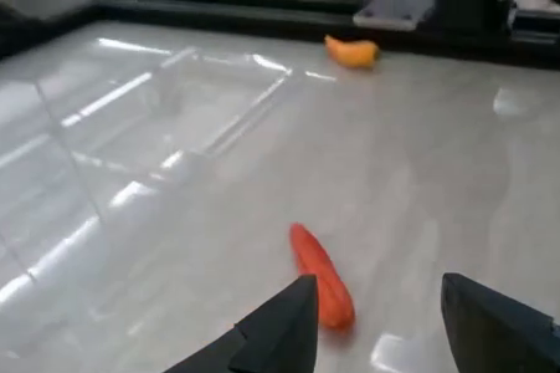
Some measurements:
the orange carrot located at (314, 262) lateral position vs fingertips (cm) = 2 left
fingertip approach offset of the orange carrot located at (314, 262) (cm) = 4
